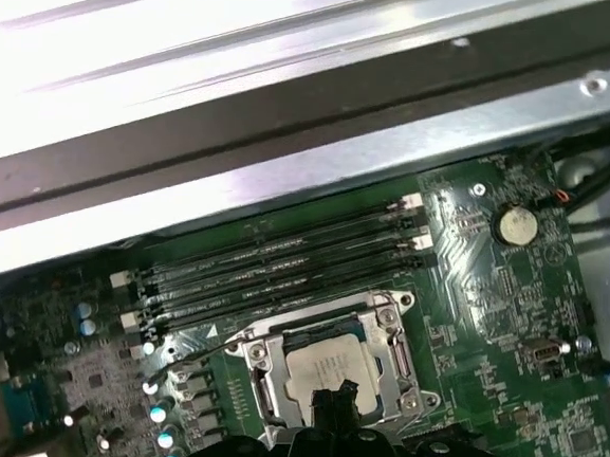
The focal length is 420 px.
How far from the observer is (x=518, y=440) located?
0.725 ft

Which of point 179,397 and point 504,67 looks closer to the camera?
point 504,67

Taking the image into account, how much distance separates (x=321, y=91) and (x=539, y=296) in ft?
0.68

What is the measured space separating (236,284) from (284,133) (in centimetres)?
15.8

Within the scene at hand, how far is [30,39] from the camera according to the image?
0.24 meters

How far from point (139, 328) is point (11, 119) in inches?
5.57

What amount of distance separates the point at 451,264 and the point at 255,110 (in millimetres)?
180

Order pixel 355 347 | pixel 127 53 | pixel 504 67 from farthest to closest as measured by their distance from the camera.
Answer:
pixel 127 53, pixel 355 347, pixel 504 67

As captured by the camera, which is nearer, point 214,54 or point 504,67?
point 504,67

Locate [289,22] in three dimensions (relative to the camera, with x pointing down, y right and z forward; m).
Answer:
(-0.115, -0.009, 0.238)

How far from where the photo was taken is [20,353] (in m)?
0.21

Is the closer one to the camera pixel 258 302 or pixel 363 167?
pixel 363 167

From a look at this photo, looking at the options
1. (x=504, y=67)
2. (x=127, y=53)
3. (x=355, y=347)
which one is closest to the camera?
(x=504, y=67)

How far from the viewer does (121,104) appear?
237mm

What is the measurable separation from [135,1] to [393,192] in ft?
0.58

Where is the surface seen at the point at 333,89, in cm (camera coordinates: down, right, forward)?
(-2.3, 0.5, 7.0)

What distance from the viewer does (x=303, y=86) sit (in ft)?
0.23

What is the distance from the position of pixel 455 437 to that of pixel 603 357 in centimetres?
10.2

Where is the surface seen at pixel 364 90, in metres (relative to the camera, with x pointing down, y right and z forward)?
(-0.023, 0.010, 0.070)

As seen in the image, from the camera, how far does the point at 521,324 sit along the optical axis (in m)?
0.22

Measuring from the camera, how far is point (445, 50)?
0.232ft

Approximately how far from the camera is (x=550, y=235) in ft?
0.73

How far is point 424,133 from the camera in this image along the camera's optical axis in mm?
71
